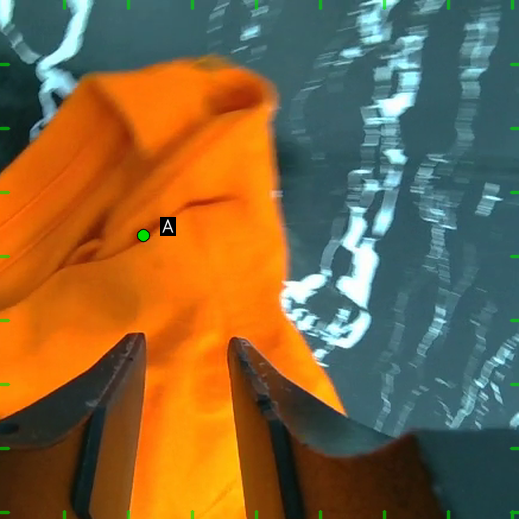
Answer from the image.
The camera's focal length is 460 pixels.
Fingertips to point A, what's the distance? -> From the end effector fingertips to point A it is 39 mm.
